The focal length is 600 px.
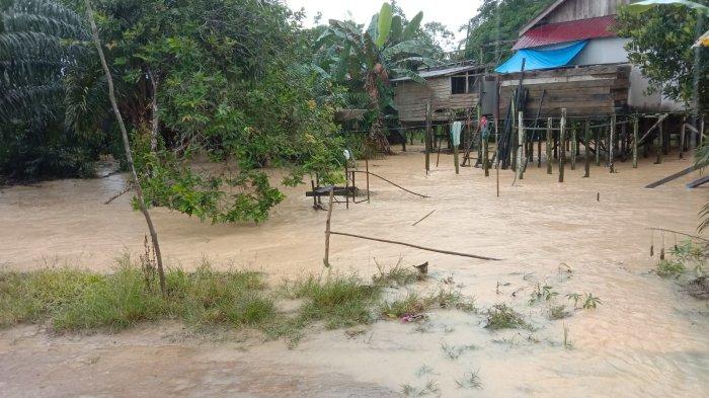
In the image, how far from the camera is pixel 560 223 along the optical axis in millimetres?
9367

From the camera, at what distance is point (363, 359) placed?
469cm

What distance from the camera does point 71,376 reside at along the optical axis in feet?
15.1

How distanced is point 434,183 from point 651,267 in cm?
854

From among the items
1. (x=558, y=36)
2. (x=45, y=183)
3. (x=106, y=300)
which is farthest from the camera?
(x=558, y=36)

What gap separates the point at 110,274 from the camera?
6.68 m

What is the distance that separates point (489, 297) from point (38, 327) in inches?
167

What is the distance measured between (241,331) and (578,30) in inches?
620

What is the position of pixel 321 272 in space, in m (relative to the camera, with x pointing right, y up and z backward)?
(-0.38, -0.86, -6.96)

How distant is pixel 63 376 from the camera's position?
4602 mm

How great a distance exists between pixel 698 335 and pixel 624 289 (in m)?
1.13

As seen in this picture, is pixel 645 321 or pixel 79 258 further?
pixel 79 258

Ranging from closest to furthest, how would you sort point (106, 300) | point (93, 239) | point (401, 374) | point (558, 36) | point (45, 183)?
1. point (401, 374)
2. point (106, 300)
3. point (93, 239)
4. point (45, 183)
5. point (558, 36)

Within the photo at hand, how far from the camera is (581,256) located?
727 cm

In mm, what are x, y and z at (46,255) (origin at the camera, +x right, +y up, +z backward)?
(-4258, -783, -8281)

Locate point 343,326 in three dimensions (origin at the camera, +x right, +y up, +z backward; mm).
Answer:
(-93, -1121, -5270)

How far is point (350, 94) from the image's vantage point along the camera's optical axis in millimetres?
21469

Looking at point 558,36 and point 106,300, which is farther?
point 558,36

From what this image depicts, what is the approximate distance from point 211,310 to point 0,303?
2.16m

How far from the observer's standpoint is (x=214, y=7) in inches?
375

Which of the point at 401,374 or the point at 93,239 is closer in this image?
the point at 401,374

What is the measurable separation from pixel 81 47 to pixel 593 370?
1141cm

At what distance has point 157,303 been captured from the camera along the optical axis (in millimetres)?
5578
